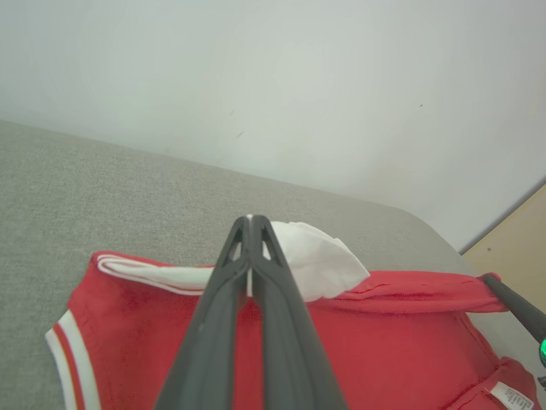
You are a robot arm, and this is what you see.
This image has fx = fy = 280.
[request] What distance separates the point at 15,293 from the camera? Round it.
[reply] about 14 cm
[request] Compute the norm of the vector from the point at 236,68 to the point at 147,90. Round it.
[reply] about 15 cm
[request] Which lies at a shorter distance from the camera: the point at 472,177 or the point at 236,68?
[reply] the point at 236,68
[request] Give an estimate of the distance between the point at 472,177 and the point at 15,293. Round it.
[reply] about 115 cm
[request] Say how far the point at 178,64 is from the point at 66,377. Round it.
[reply] about 44 cm
[request] Please report the distance between the lens and the point at 178,64. Round it.
[reply] about 43 cm
